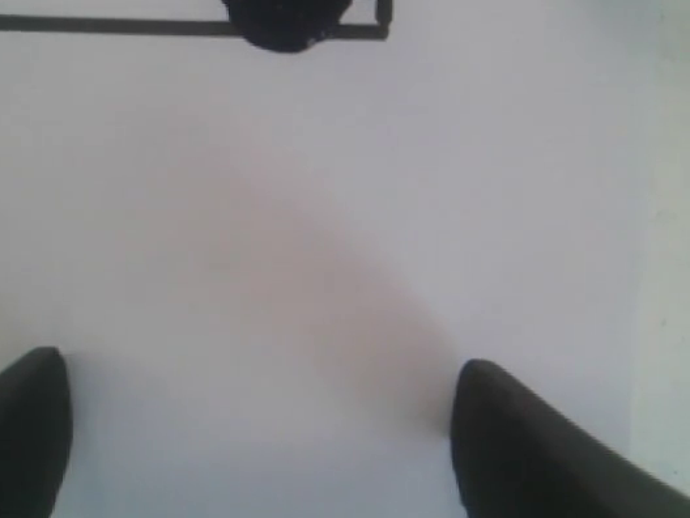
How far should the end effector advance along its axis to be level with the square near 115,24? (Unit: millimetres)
The fingertips would draw even with the square near 115,24 after a forward move of 25 millimetres.

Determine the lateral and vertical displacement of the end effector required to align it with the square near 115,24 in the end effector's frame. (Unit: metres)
To line the gripper up with the square near 115,24 in its own frame, it should move 0.027 metres to the left and 0.072 metres up.

